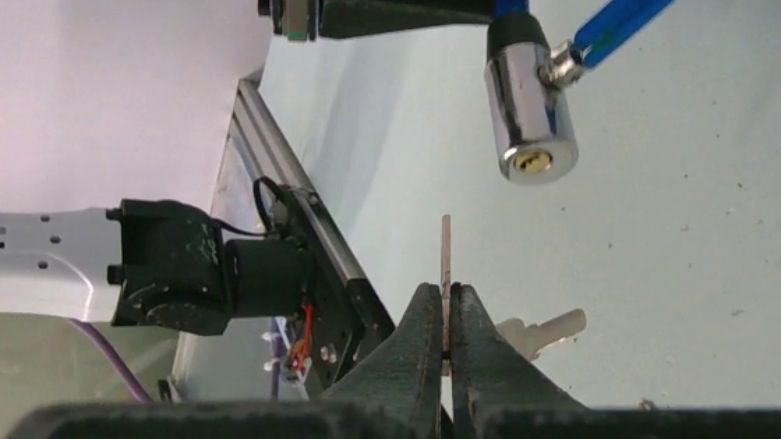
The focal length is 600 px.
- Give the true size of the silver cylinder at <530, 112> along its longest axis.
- 46 millimetres
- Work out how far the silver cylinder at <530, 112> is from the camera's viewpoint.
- 182 millimetres
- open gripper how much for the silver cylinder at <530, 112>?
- 23 millimetres
